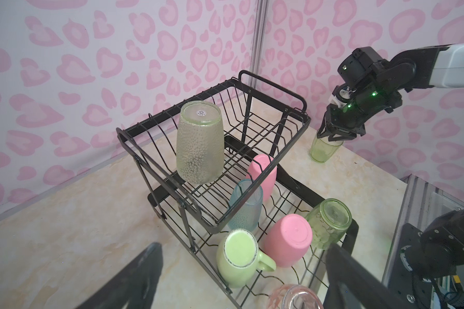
If you stood behind the lens, would the pink tumbler at x=289, y=238 be on your right compared to the pale tumbler at x=201, y=139?
yes
Filling the blank in 'the pale tumbler at x=201, y=139 is to the ___ of the pink tumbler at x=289, y=238', which word makes it false, left or right?
right
